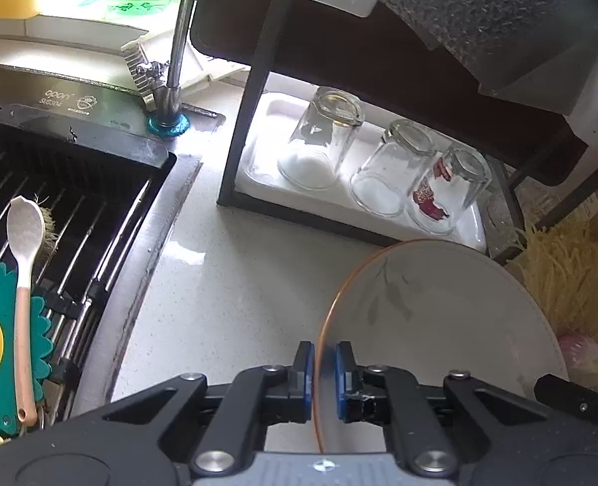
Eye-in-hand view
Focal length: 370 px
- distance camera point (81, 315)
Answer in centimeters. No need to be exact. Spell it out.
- twenty-four centimetres
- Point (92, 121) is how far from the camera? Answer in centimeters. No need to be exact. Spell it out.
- thirty-two centimetres
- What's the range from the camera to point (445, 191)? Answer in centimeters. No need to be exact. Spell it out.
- thirty-four centimetres
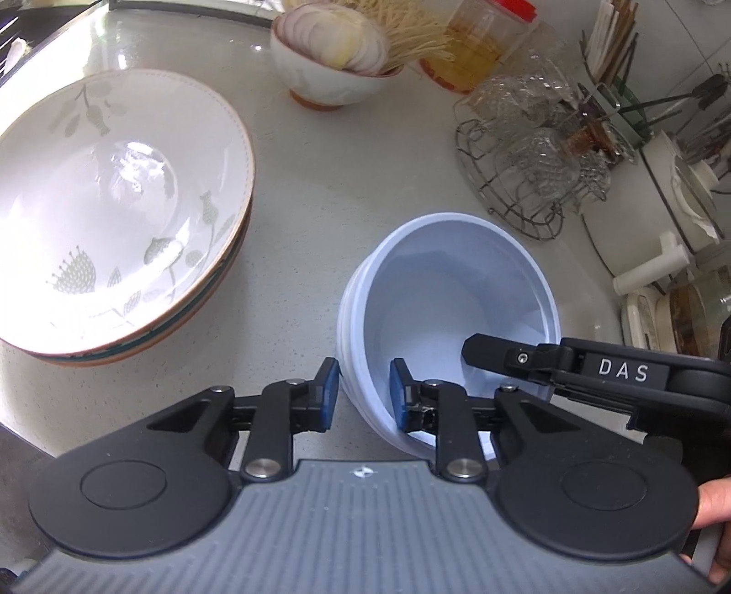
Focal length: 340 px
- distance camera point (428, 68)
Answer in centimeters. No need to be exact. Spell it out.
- thirty-eight centimetres
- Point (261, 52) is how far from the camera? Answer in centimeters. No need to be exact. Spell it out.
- twenty-eight centimetres
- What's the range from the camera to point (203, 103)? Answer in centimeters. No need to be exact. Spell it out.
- seventeen centimetres
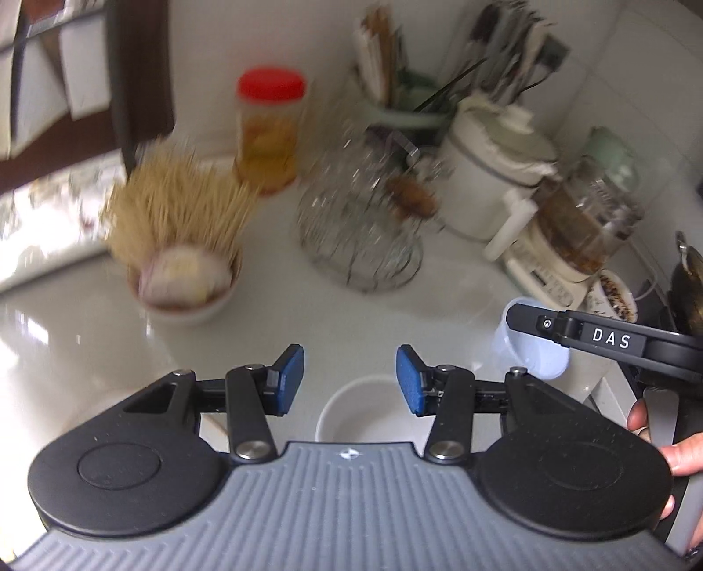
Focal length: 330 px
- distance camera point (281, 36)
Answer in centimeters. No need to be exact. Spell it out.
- thirty-five centimetres
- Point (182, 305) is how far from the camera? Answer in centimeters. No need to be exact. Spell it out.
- twenty-six centimetres
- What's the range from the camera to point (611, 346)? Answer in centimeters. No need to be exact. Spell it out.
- twelve centimetres
